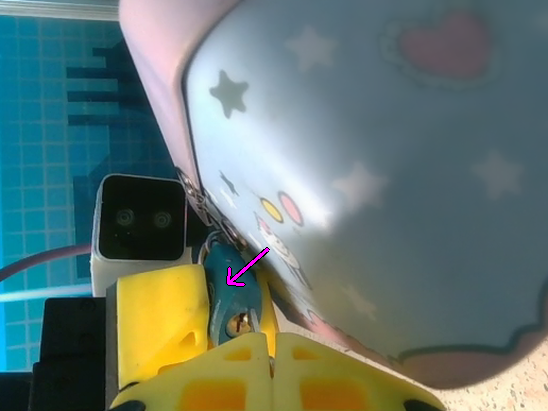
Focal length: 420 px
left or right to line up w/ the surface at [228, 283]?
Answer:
left
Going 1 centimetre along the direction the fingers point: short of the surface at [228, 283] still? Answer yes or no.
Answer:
yes
